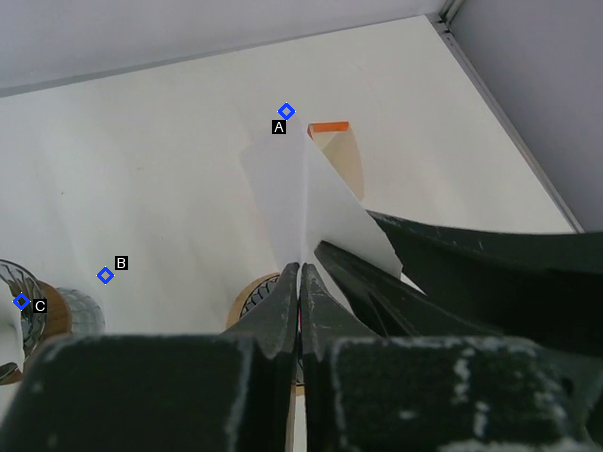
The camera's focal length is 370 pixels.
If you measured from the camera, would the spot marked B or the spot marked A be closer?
spot marked B
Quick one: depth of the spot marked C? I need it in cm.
30.3
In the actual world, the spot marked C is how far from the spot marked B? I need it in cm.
17.7
